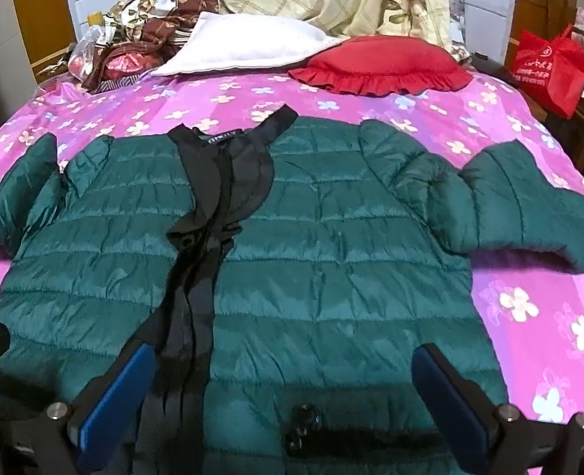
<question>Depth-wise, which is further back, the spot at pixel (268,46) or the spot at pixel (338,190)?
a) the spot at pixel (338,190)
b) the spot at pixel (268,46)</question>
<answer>b</answer>
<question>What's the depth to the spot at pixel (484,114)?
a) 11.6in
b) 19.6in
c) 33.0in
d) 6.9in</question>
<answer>b</answer>
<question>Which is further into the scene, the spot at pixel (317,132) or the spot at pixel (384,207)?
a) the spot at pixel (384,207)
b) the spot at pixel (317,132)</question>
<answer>b</answer>
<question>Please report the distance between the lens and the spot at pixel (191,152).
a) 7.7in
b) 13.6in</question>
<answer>b</answer>
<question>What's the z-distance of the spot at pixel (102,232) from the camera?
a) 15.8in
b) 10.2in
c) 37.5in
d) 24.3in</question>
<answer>b</answer>
